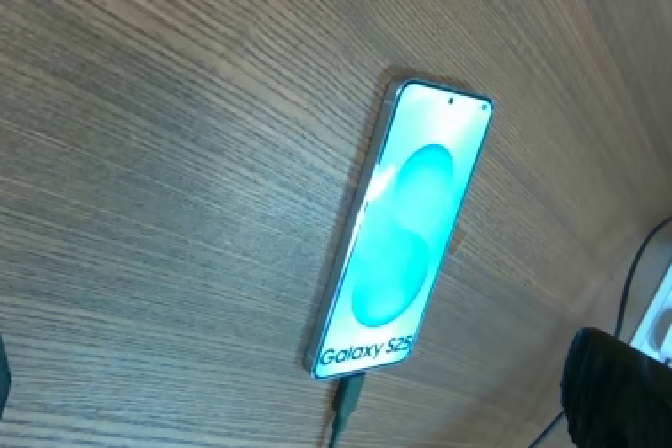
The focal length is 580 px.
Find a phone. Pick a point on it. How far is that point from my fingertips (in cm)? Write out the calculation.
Where the fingertips would meet: at (288, 356), depth ≈ 9.5 cm
Phone: at (432, 123), depth ≈ 25.7 cm
Ahead = object depth − fingertip depth = 25.7 − 9.5 = 16.2 cm
Right of the fingertips ≈ 6.2 cm
Down from the fingertips ≈ -4.7 cm
Straight-line distance = √(ahead² + right² + down²) = √(16.2² + 6.2² + (-4.7)²) = 18.0 cm
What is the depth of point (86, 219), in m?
0.18
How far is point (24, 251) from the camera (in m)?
0.17
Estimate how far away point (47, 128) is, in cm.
16.5
